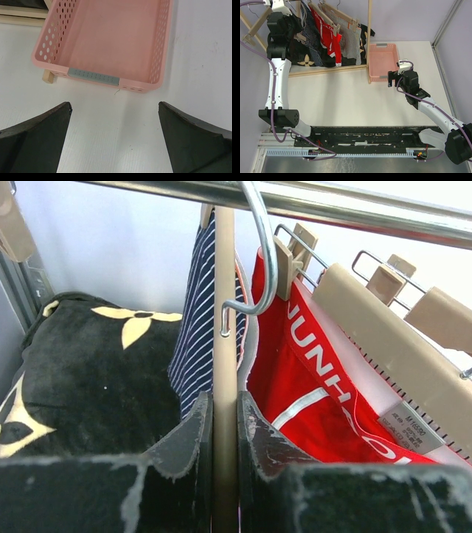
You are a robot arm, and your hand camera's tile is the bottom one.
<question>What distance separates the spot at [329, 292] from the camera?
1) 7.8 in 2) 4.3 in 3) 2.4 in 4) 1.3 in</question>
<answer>1</answer>
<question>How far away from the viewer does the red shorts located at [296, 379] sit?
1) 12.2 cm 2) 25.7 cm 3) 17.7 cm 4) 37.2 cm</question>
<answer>2</answer>
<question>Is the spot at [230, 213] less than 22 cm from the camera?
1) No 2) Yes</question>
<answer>2</answer>
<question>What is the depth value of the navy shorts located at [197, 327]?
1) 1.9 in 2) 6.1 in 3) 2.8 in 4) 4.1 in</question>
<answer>2</answer>
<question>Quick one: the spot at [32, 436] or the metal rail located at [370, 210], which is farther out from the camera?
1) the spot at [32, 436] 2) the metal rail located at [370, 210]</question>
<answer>1</answer>
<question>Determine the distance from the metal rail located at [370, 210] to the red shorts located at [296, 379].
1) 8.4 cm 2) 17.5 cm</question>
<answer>2</answer>
